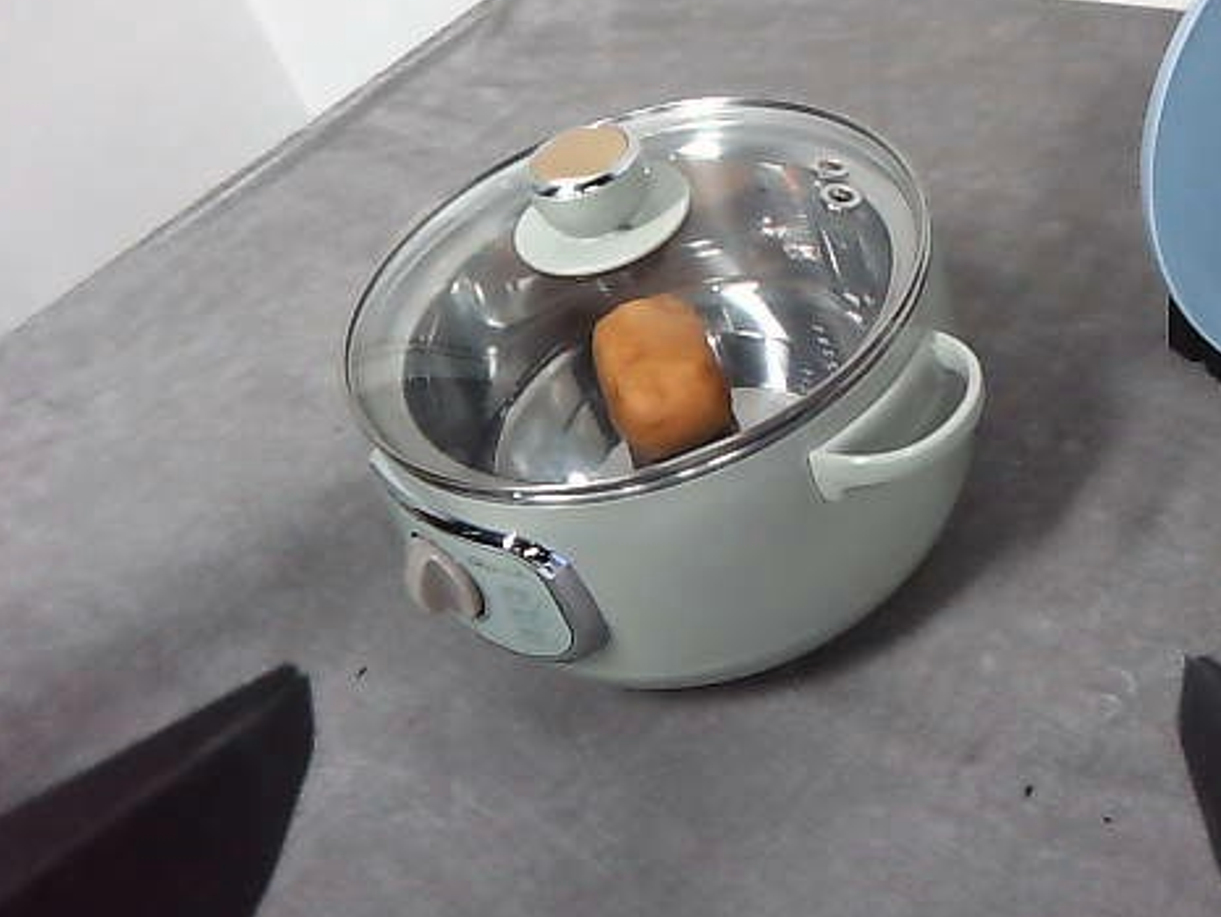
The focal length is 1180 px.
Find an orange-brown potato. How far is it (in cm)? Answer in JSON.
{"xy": [656, 365], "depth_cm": 49.3}
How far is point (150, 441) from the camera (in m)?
0.704
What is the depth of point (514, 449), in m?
0.544
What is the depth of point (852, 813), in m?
0.435
